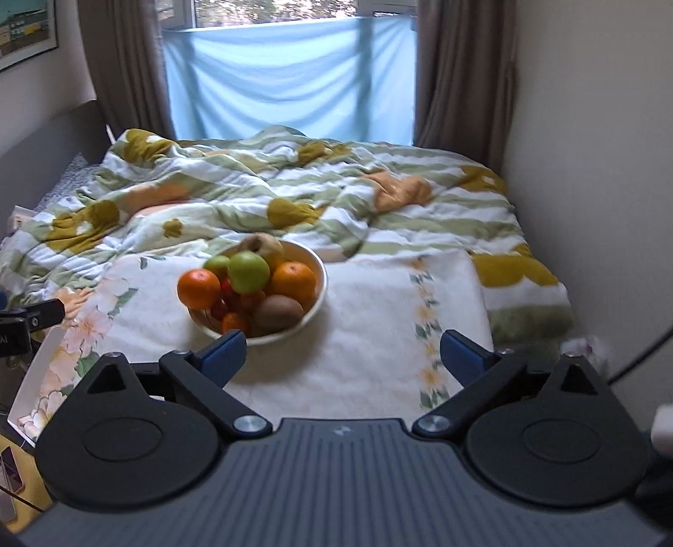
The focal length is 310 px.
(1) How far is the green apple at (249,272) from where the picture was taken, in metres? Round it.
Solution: Somewhere near 0.37 m.
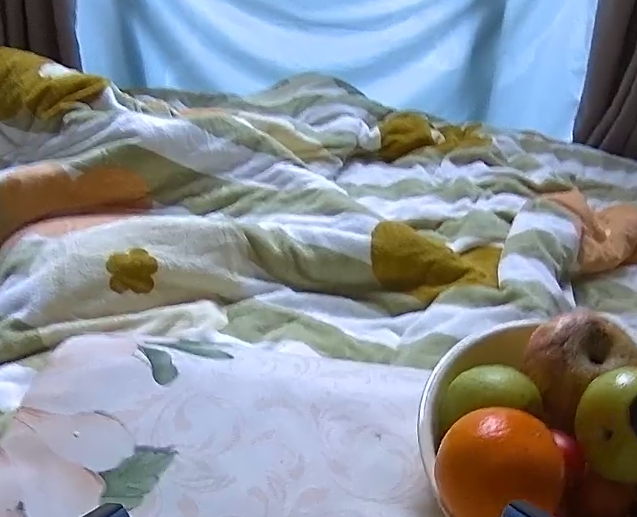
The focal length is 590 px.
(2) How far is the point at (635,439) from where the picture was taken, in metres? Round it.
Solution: Somewhere near 0.22 m.
